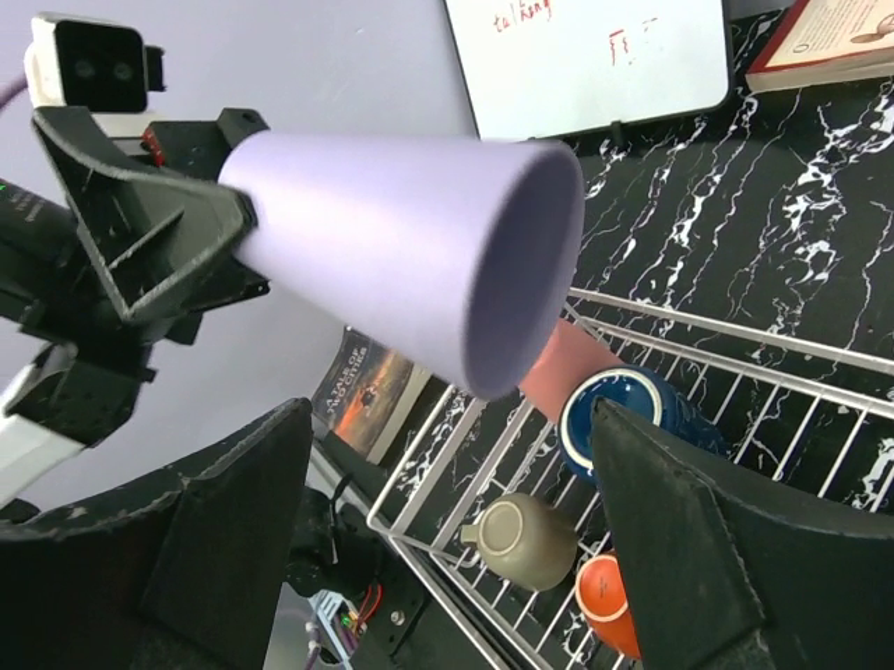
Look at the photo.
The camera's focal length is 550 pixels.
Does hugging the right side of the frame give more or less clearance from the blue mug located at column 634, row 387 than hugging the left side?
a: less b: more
a: less

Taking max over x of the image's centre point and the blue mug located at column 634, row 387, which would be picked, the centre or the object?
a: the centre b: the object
b: the object

